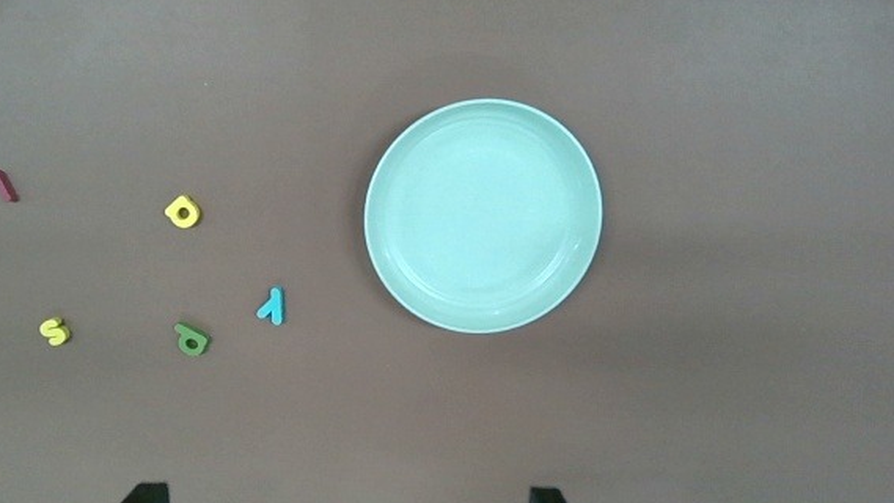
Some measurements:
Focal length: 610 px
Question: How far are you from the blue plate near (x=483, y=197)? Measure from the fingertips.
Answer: 39 cm

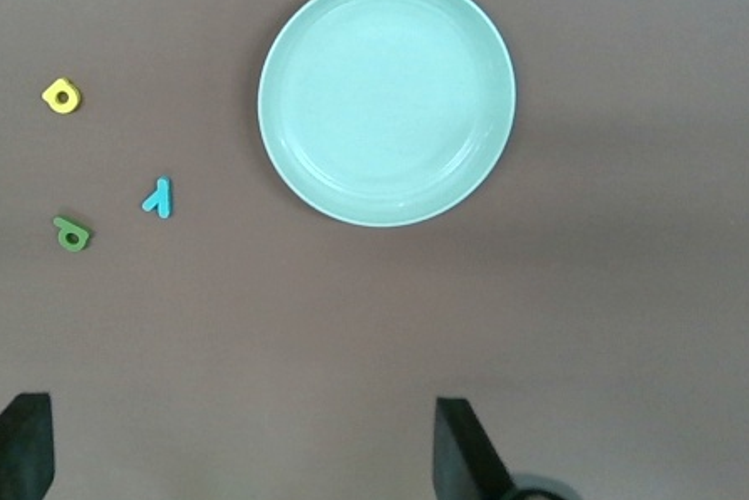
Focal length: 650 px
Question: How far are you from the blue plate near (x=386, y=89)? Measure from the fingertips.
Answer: 39 cm

